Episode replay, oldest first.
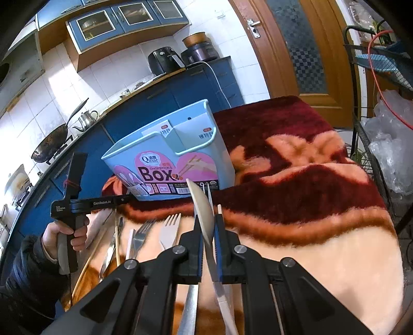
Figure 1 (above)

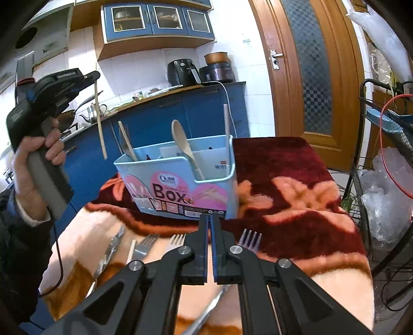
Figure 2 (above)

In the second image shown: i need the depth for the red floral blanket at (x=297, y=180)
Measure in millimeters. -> approx. 253 millimeters
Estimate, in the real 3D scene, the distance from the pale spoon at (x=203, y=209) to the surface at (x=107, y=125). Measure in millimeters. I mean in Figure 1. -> approx. 786 millimeters
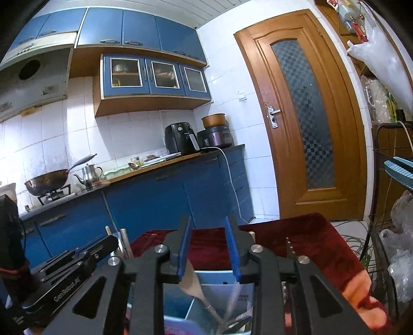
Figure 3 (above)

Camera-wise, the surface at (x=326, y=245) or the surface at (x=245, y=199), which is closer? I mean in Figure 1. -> the surface at (x=326, y=245)
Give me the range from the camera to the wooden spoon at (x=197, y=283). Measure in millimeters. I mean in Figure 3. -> approx. 142 millimeters
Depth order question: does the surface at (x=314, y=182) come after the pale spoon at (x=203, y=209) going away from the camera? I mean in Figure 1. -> yes
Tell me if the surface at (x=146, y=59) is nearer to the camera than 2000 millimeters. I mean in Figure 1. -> yes
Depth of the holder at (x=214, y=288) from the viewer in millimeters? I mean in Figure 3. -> approx. 146 millimeters
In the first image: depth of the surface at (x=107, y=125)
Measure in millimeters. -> approx. 646 millimeters
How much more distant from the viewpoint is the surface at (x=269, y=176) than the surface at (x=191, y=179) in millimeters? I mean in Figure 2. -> approx. 90 millimeters
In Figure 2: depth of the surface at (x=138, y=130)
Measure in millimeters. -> approx. 763 millimeters
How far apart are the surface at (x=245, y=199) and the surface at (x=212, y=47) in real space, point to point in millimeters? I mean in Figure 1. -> approx. 1502 millimeters
